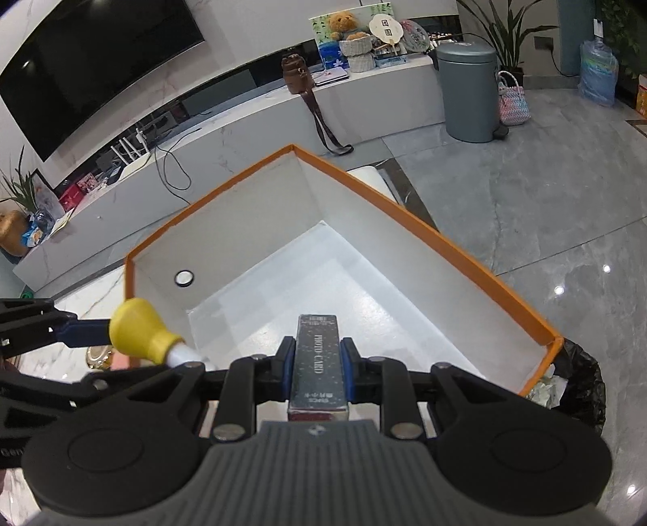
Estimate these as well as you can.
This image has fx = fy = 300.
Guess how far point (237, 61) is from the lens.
1.13 meters
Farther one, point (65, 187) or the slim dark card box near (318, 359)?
Point (65, 187)
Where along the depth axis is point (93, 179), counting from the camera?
1.44 meters
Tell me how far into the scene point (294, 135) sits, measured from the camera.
1.21 meters
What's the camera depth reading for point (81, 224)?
1.38 meters
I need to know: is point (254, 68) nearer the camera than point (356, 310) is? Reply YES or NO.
NO
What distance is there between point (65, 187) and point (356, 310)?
2.17 meters
